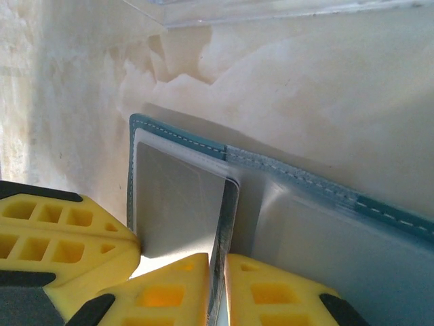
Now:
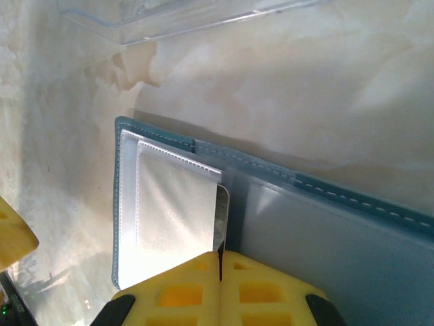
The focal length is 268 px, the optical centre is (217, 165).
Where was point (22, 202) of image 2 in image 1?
[29, 180]
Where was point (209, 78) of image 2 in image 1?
[286, 83]
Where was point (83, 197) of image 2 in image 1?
[100, 193]
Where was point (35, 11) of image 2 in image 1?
out of view
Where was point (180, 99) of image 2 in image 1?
[240, 104]
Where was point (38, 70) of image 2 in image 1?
[52, 42]
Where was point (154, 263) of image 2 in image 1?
hidden
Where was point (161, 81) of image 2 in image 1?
[213, 78]
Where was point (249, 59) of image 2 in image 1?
[354, 67]
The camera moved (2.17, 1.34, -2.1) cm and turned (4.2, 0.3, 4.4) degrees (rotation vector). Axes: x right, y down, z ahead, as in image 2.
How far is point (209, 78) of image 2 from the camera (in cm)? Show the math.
Match in image 1: (286, 83)
Lens distortion: small
With the camera's turn undone = (286, 83) rotated by (-4.2, -0.3, -4.4) degrees = (278, 99)
Shift in x = 278 - 209 = 69 px
Pixels from centre = 278 - 217 = 61 px
Depth = (focal length * move right - pixels from centre * move ahead) / shift = (268 * 2.17 - 61 * (-2.1)) / 69 = (581.56 - (-128.1)) / 69 = 709.66 / 69 = 10.3 cm
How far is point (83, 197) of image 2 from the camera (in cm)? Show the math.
Match in image 1: (100, 193)
Lens distortion: small
With the camera's turn undone = (100, 193) rotated by (-4.2, -0.3, -4.4) degrees = (100, 222)
Shift in y = 222 - 197 = 25 px
Pixels from centre = 222 - 165 = 57 px
Depth = (focal length * move down - pixels from centre * move ahead) / shift = (268 * 1.34 - 57 * (-2.1)) / 25 = (359.12 - (-119.7)) / 25 = 478.82 / 25 = 19.2 cm
